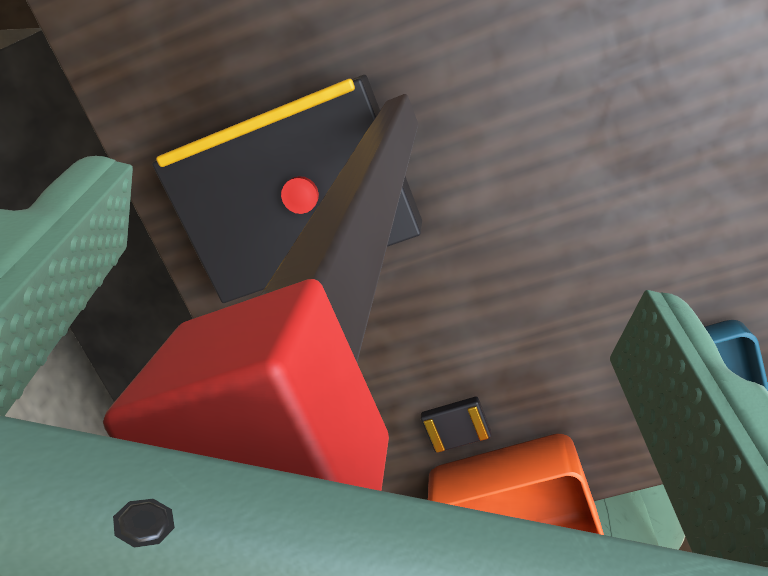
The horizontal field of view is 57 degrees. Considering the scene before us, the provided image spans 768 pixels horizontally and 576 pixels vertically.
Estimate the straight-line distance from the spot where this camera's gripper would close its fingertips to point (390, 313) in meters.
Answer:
0.333

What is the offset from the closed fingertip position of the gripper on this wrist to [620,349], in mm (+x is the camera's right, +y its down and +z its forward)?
(53, 18, 6)

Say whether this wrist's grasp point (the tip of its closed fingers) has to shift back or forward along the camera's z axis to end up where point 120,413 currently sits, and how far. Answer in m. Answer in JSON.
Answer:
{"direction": "back", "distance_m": 0.064}

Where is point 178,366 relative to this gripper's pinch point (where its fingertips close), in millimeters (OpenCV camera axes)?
(-29, 15, -58)

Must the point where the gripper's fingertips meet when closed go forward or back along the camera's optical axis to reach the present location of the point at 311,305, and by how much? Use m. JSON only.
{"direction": "back", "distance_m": 0.051}

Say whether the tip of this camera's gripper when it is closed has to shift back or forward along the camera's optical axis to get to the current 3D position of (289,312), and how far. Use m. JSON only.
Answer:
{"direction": "back", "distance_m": 0.055}

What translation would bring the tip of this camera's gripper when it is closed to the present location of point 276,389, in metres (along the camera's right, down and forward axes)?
(-0.014, 0.017, -0.068)

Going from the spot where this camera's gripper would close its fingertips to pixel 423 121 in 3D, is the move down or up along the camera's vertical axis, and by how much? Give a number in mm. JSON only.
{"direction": "up", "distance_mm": 99}

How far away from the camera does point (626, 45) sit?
40.8cm

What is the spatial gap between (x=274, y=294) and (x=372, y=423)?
26mm

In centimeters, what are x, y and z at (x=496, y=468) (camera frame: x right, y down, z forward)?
(7.9, 12.7, 49.4)

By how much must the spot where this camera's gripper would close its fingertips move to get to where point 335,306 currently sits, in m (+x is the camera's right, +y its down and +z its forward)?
(-0.010, 0.008, -0.019)

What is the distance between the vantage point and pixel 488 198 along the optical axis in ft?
1.473

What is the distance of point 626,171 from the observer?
435 mm

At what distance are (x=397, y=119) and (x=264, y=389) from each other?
250mm

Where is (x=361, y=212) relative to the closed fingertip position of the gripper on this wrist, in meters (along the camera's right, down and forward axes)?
(-0.007, -0.015, 0.030)

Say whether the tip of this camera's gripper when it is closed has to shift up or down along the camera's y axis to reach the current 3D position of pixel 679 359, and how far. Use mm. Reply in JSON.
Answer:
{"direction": "down", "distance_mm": 18}

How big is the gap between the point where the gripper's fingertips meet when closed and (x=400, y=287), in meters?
0.325

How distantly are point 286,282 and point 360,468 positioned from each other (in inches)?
1.86

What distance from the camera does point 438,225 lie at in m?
0.459
